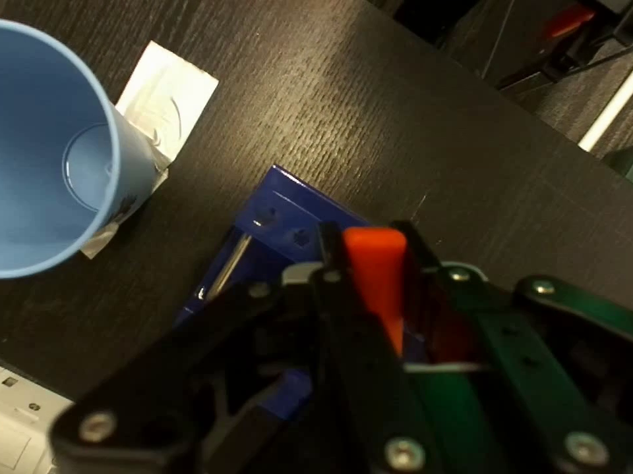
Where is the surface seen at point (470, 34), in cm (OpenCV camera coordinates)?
(33.2, -43.9, 105.4)

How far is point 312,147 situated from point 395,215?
0.069 meters

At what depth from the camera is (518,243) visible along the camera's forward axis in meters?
0.325

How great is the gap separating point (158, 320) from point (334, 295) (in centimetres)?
22.2

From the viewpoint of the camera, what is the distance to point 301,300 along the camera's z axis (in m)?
0.129

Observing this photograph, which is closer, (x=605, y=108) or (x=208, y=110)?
(x=208, y=110)

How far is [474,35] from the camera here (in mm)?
1055

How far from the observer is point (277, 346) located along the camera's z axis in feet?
0.409

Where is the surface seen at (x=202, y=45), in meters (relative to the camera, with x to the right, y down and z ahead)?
(-0.071, -0.119, 0.293)

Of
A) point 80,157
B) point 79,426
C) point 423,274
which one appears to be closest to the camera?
point 79,426

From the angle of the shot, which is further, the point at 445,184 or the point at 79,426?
the point at 445,184

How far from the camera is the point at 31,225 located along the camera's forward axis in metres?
0.230

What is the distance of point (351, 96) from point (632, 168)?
1112mm

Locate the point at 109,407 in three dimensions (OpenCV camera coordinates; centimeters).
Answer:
(-3.7, 3.1, 8.5)

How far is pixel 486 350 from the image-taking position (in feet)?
0.315

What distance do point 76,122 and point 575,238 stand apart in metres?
0.320

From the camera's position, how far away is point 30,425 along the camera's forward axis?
1092 mm

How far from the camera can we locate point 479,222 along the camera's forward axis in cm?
32.1

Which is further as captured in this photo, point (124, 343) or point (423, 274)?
point (124, 343)

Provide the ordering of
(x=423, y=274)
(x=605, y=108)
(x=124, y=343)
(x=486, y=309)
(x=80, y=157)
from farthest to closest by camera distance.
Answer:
(x=605, y=108) → (x=124, y=343) → (x=80, y=157) → (x=423, y=274) → (x=486, y=309)

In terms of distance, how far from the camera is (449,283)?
12.7 centimetres

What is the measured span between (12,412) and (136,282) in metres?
1.066

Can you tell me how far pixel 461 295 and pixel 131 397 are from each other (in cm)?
7.9
